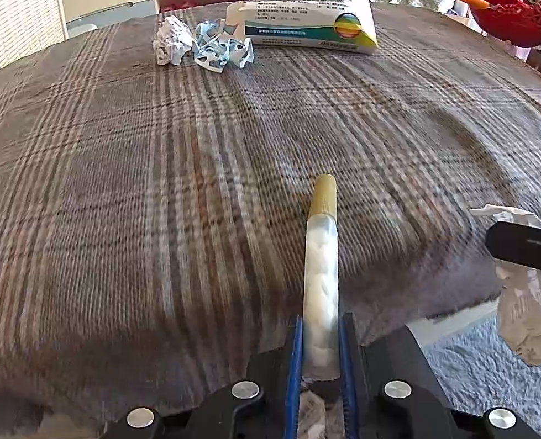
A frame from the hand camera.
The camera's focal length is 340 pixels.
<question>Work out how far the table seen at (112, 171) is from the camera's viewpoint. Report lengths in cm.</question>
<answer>19.4cm</answer>
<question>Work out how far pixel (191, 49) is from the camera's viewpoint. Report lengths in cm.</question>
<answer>30.0cm</answer>
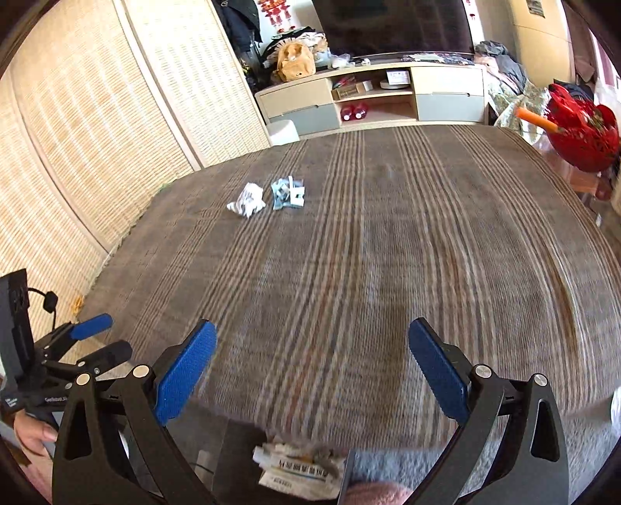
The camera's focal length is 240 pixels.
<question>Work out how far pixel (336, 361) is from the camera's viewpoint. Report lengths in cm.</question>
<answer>17.0cm</answer>
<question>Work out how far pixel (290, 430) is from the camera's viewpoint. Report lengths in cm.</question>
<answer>14.3cm</answer>
